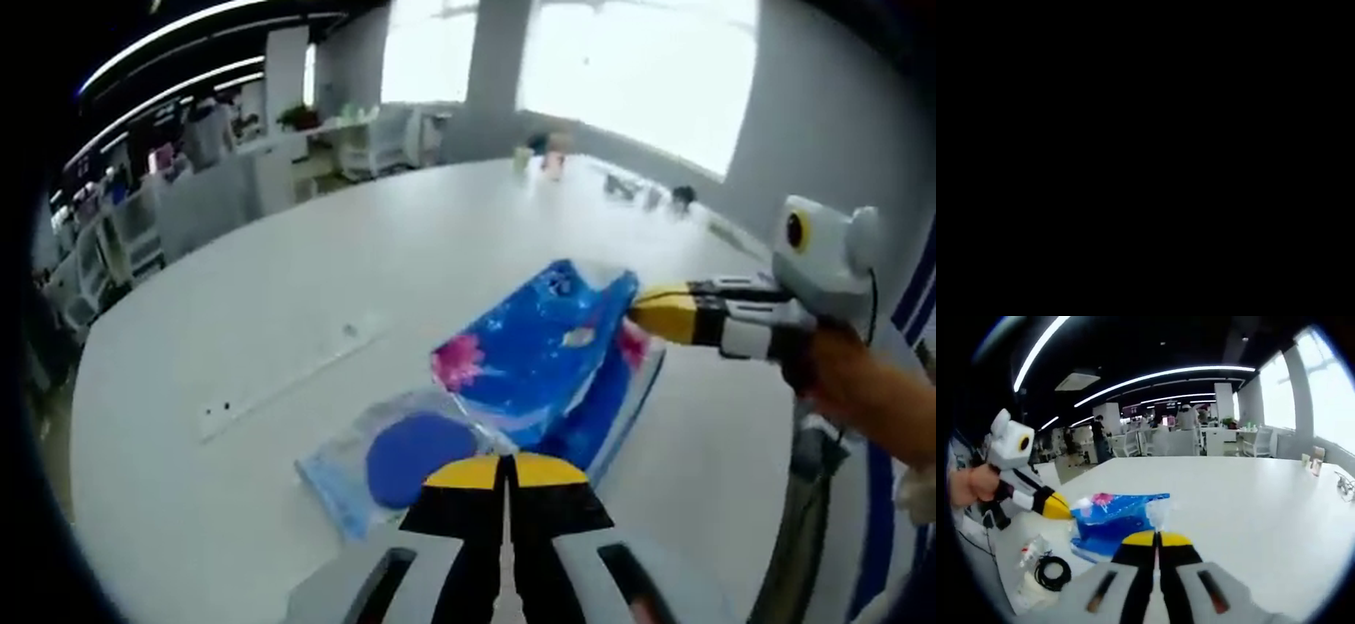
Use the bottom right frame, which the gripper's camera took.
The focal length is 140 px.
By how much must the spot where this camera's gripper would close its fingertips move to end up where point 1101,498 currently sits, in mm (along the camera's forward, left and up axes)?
(66, 95, 15)

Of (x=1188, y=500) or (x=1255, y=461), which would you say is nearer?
(x=1188, y=500)

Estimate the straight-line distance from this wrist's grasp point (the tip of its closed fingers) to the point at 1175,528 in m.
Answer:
0.230

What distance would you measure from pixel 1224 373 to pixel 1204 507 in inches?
198.09

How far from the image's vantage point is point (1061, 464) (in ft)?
15.067

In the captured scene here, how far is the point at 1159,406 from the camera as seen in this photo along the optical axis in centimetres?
309.7

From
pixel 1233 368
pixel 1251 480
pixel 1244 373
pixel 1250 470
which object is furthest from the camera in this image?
pixel 1244 373

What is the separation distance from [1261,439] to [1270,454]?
1.203 ft

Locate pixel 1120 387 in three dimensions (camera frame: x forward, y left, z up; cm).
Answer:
(436.2, 136.3, 329.4)

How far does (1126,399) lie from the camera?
17.370ft

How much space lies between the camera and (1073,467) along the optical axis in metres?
4.171

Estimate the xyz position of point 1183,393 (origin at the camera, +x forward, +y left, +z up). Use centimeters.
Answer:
(478.5, -117.4, 325.5)

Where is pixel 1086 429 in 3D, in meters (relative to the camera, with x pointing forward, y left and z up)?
(5.188, 3.023, 1.898)

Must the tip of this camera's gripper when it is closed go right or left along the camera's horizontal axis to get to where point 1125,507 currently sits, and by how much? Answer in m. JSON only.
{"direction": "left", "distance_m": 0.050}

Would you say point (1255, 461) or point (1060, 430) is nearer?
point (1255, 461)

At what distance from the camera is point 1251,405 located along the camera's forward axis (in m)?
3.388

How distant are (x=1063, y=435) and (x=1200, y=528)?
20.524 ft

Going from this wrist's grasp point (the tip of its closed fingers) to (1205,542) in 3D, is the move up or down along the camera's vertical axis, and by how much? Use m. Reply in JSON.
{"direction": "down", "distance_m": 0.109}

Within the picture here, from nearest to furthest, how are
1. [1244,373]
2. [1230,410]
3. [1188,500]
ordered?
[1188,500] < [1244,373] < [1230,410]

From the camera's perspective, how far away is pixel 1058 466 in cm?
452.9

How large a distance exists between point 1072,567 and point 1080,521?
0.201 m

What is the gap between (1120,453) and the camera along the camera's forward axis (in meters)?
3.084

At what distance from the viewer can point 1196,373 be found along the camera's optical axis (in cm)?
353.0

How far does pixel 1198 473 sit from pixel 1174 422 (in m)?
2.802

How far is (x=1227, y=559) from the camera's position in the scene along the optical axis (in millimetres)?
210

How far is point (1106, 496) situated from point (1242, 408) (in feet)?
19.740

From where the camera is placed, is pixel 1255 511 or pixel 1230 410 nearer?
pixel 1255 511
